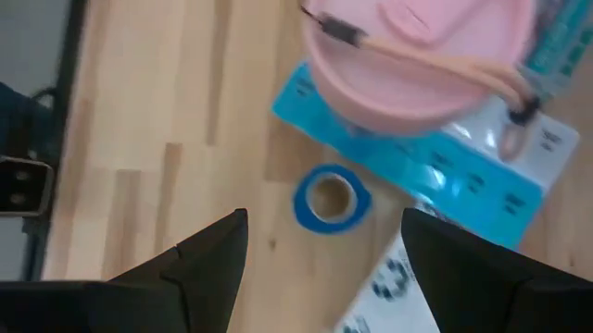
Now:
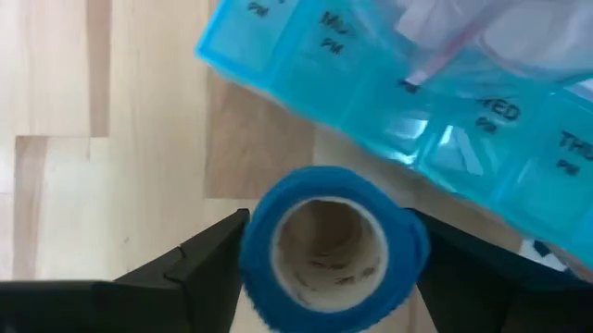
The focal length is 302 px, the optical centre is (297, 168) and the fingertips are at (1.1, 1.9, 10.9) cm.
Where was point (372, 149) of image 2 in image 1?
[349, 157]
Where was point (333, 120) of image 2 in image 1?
[331, 141]
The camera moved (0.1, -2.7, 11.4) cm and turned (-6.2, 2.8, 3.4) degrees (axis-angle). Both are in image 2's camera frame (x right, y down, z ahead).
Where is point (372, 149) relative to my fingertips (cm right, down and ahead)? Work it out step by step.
Match in image 1: (349, 157)
Lens distortion: small
Without the rotation = (349, 157) rotated by (6.2, -2.8, -3.4) degrees = (333, 122)
Parallax in x = 333 − 372 = -39 px
Pixels from centre = 333 − 297 = 36 px
Depth = (focal length × move right − pixels from centre × move ahead) ÷ parallax = (302 × 0.1 − 36 × 11.4) ÷ (-39) = (30.2 − 410.4) ÷ (-39) = -380.2 ÷ (-39) = 9.7 cm
Right of the camera = (x − centre x) × depth ÷ focal length = (372 − 297) × 9.7 ÷ 302 = 2.4 cm
Down from the camera = (y − centre y) × depth ÷ focal length = (149 − 168) × 9.7 ÷ 302 = -0.6 cm
Offset = (right, down, depth) − fingertips = (2.4, -0.6, 9.7) − (1.1, 1.9, 10.9) = (1.3, -2.5, -1.2) cm
Would the fingertips close on that exact spot? no
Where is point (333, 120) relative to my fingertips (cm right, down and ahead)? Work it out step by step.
Match in image 1: (331, 141)
Lens distortion: small, but the point shifts too little to triangulate reliably
Estimated depth ≈ 9.5 cm
Right of the camera = (x − centre x) × depth ÷ focal length = (333 − 297) × 9.5 ÷ 302 = 1.1 cm
Down from the camera = (y − centre y) × depth ÷ focal length = (120 − 168) × 9.5 ÷ 302 = -1.5 cm
Offset = (right, down, depth) − fingertips = (1.1, -1.5, 9.5) − (1.1, 1.9, 10.9) = (0.0, -3.4, -1.4) cm
Would the fingertips close on that exact spot? no
